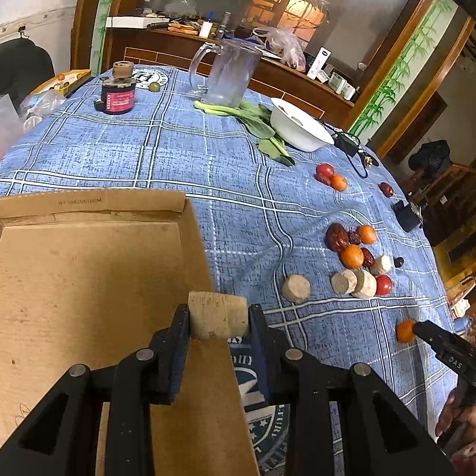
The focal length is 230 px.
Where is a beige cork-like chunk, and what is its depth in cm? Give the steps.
Pixel: (217, 315)
Edges: (189, 315), (248, 315)
Apparent size = 248 - 189 = 59 px
Real size ≈ 2.9 cm
Distance = focal length * real size / apparent size = 230 * 2.9 / 59 = 11.3 cm
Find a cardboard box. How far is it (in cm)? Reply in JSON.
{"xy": [79, 298], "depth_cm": 15.4}
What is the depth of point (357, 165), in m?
0.496
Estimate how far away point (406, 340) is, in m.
0.227
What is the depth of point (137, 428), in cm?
4.5
